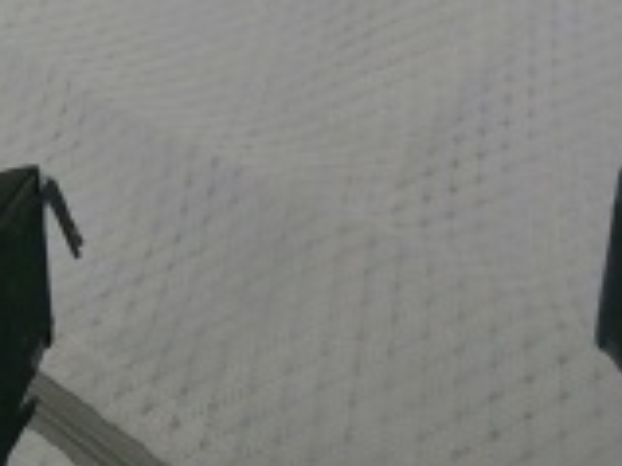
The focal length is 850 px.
**Is pixel (545,315) less than 9cm from the camera? Yes or no?**
No

**How far off is pixel (307,174) from whoever took this picture? Give it in centimetres. Digits only.**
20.9

**Tell me how far into the scene pixel (240,225) sits, measured from the camera. Give it in centimetres. Digits only.**
20.0

**Give the depth of pixel (502,389) relative to the camera. Give it in centimetres. Digits only.**
18.1

